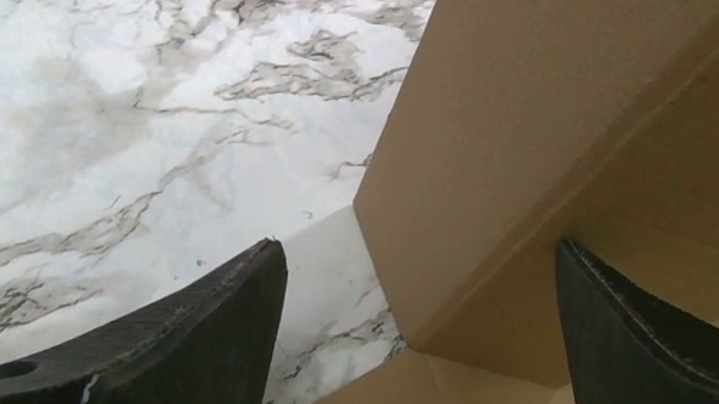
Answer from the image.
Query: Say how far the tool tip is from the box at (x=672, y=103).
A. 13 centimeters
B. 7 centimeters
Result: B
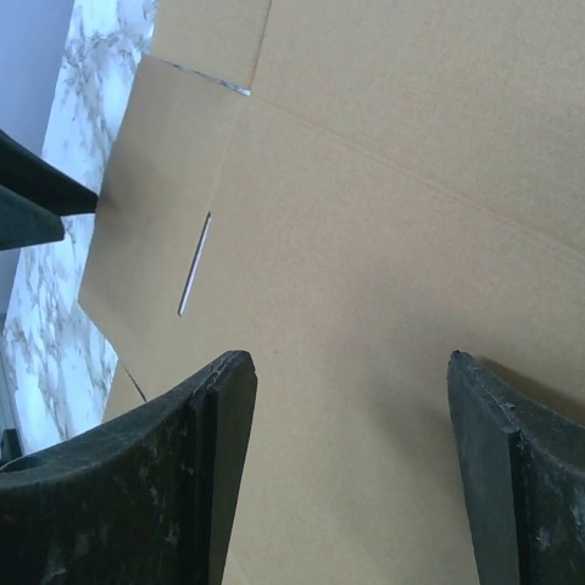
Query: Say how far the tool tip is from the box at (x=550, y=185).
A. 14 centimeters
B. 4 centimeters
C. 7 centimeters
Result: C
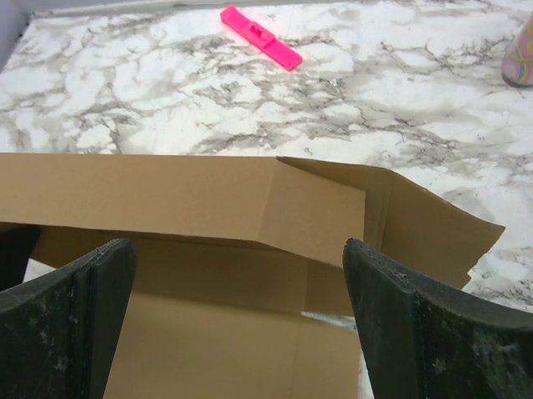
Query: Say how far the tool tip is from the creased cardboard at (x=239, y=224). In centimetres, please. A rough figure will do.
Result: 6 centimeters.
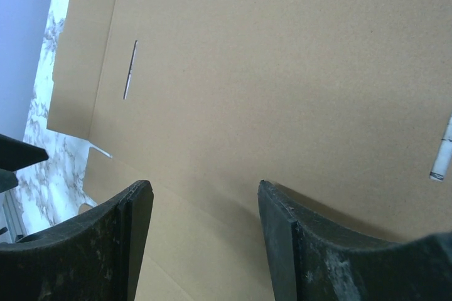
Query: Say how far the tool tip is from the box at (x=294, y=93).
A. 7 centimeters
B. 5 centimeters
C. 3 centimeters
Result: A
